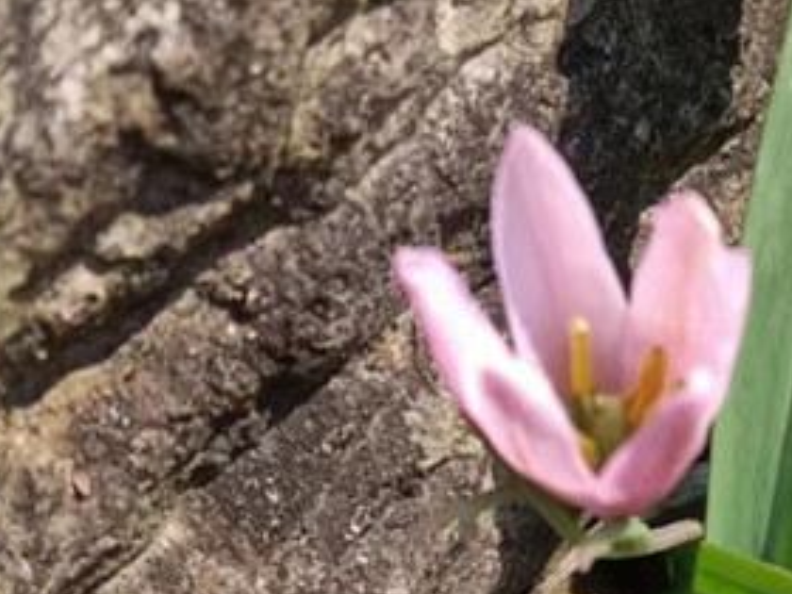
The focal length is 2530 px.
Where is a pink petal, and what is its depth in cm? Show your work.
Location: (552, 264)
Edges: (513, 128), (603, 391)
Size in pixels = √((603 − 513)² + (391 − 128)²) = 278 px
True size ≈ 2.2 cm
Distance = focal length × true size / size in pixels = 2530 × 2.2 / 278 = 20.0 cm
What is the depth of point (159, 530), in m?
0.224
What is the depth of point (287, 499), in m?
0.227
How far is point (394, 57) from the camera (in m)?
0.211
